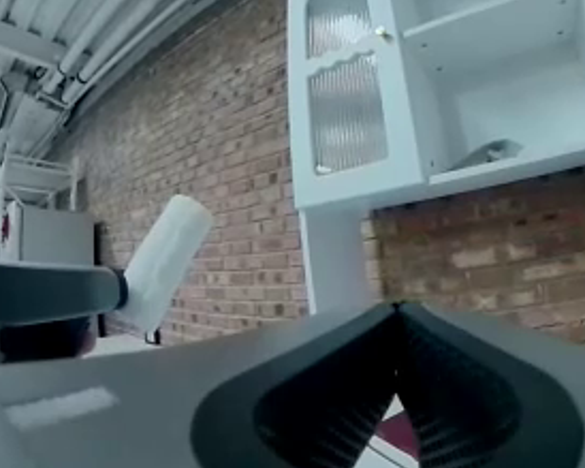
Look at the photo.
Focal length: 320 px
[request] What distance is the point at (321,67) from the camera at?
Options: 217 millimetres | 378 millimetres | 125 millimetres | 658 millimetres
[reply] 658 millimetres
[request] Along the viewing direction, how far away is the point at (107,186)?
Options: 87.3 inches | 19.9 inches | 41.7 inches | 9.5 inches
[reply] 87.3 inches
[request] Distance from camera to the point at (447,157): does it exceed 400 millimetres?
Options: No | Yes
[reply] Yes
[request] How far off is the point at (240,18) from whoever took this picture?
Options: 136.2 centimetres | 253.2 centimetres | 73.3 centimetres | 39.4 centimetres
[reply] 136.2 centimetres
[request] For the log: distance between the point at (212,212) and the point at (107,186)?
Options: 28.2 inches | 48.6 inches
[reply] 48.6 inches
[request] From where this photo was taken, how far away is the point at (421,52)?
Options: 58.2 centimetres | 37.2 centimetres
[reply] 58.2 centimetres
